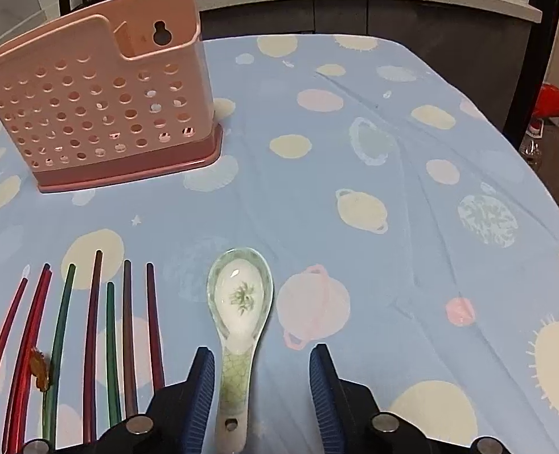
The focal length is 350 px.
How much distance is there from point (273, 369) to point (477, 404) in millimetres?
113

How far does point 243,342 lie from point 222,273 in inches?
1.71

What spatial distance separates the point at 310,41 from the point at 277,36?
0.145 ft

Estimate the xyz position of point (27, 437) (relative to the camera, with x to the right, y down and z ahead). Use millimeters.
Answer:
(-150, 119, 141)

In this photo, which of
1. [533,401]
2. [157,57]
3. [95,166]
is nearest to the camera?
[533,401]

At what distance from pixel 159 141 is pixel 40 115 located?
0.103 m

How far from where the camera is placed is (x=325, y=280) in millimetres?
203

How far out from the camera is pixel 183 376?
168 mm

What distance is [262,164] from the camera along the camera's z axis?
27.6cm

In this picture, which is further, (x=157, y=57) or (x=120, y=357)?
(x=157, y=57)

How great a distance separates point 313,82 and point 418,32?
0.539 metres

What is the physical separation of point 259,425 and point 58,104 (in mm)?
257

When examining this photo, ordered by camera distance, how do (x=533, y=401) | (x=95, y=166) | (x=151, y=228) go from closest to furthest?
(x=533, y=401) → (x=151, y=228) → (x=95, y=166)

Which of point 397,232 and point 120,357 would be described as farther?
point 397,232

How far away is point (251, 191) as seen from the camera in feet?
0.839

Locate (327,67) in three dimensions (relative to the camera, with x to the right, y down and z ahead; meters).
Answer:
(0.058, -0.192, 0.392)

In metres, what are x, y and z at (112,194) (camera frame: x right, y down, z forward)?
(-0.137, -0.030, 0.270)

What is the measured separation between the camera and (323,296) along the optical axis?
7.74 inches

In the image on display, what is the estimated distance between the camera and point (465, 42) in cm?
72.0

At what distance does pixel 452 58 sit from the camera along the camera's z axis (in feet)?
2.478

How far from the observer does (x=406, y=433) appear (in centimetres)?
6.6

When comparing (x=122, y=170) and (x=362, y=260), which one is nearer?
(x=362, y=260)

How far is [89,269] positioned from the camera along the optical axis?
0.722 feet
